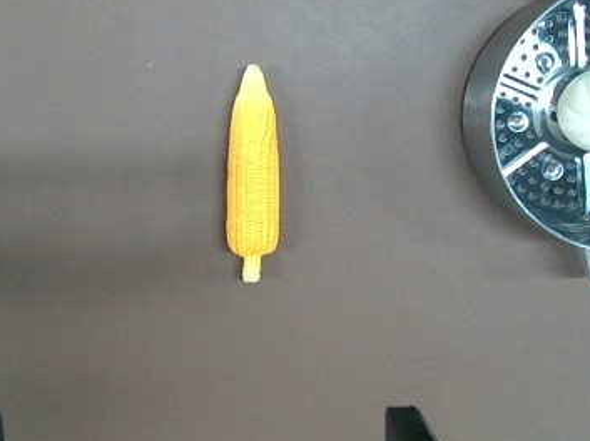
At full length, the corn measures close to 8.1 inches.
Side to side, the width of the corn is about 1.8 inches.
